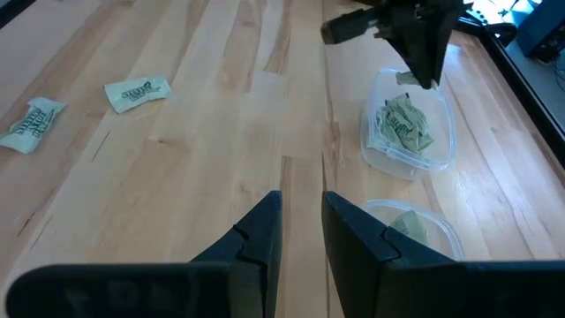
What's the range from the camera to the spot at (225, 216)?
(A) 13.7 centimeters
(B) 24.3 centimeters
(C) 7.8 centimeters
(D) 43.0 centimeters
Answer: (B)
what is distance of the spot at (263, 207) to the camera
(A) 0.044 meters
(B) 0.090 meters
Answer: (B)
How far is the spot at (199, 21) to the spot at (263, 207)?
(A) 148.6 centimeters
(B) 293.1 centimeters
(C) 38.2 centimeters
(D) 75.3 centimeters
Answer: (C)
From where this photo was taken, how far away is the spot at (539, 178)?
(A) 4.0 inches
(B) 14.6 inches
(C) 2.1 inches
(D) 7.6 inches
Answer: (B)
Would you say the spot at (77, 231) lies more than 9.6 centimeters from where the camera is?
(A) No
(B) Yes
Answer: (B)
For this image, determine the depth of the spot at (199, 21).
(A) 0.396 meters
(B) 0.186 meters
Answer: (A)
